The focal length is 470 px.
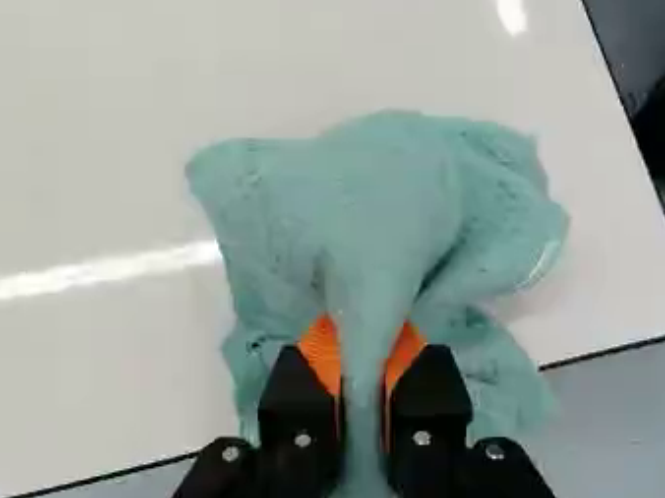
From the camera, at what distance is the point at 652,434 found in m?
0.95

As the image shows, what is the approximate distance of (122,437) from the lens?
24.5 centimetres

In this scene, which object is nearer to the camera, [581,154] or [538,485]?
[538,485]

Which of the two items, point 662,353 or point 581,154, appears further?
point 662,353

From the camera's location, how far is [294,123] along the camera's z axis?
275 millimetres

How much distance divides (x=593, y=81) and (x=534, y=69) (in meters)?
0.04

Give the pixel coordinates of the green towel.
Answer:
[380,203]

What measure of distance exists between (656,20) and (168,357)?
56.01 inches

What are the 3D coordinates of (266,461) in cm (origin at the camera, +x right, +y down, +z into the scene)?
(-1.7, 5.7, 12.5)

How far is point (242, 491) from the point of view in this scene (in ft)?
0.39

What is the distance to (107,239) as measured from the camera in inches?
10.55

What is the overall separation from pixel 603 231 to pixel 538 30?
0.418 feet

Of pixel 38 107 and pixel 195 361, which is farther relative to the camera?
pixel 38 107

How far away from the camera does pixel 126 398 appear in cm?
24.9

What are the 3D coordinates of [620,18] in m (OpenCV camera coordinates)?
(0.732, -0.584, 1.148)

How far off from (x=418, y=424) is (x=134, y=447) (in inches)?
6.97

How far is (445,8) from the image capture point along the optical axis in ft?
0.93

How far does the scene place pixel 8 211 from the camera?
10.84 inches
